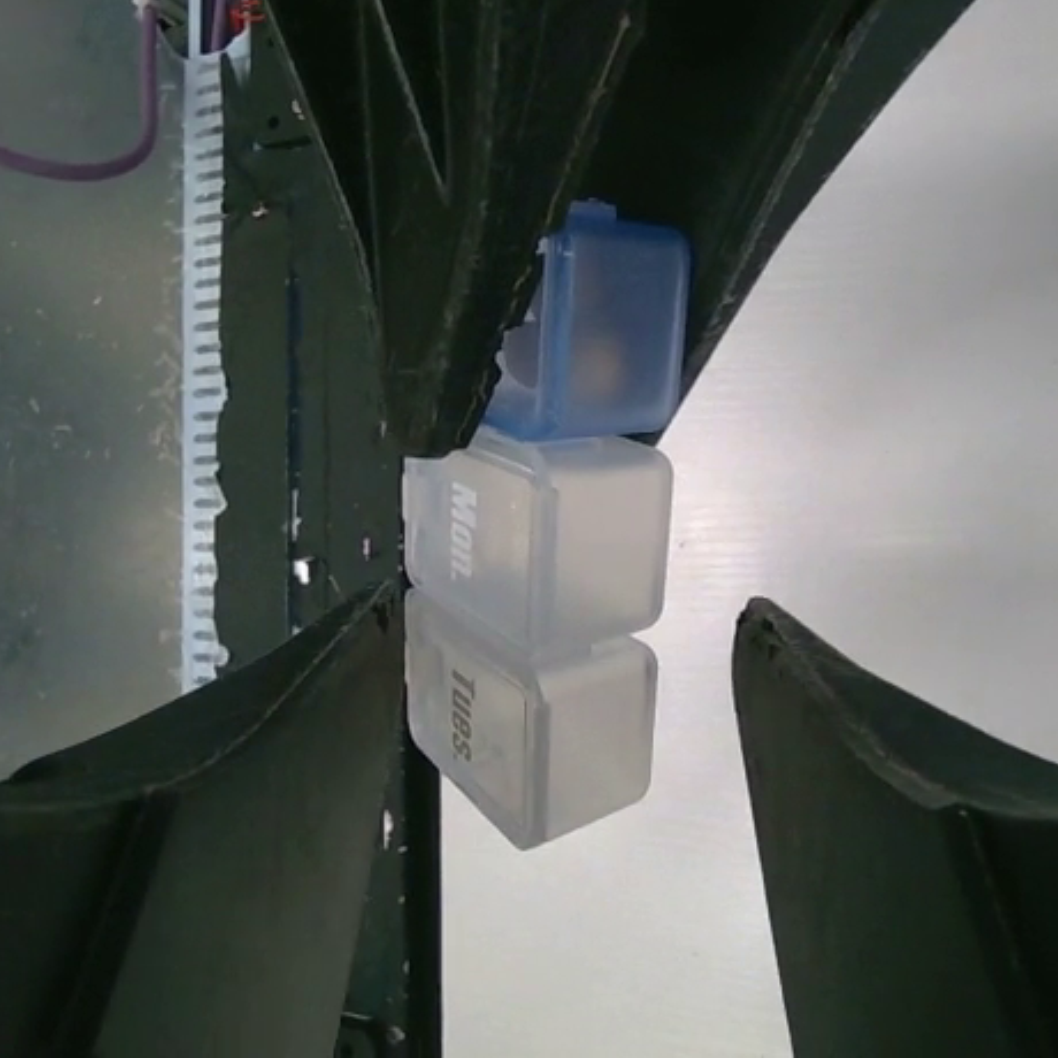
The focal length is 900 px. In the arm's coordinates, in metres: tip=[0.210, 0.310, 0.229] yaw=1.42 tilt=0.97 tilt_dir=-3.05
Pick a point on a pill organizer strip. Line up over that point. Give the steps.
Pill organizer strip: pixel (532, 622)
Where the gripper would land: (566, 613)
Error right in the image ~ 0.009 m (as if seen from straight overhead; perspective puts the point's pixel left of the landing spot)
Error up in the image ~ 0.001 m
Image right, in the arm's axes = (cos(yaw), sin(yaw)) = (cos(1.42), sin(1.42)) = (0.150, 0.989)
Image up, in the arm's axes = (-sin(yaw), cos(yaw)) = (-0.989, 0.150)
Move = error right * image right + error up * image up = 0.009 * (0.150, 0.989) + 0.001 * (-0.989, 0.150) = (0.000, 0.009) m
New position = tip + move = (0.210, 0.310) + (0.000, 0.009) = (0.210, 0.319) m
Distance to move = sqrt(0.000**2 + 0.009**2) = 0.009 m
Lined up to begin with (within 0.02 m)? 0.009 < 0.02, so yes
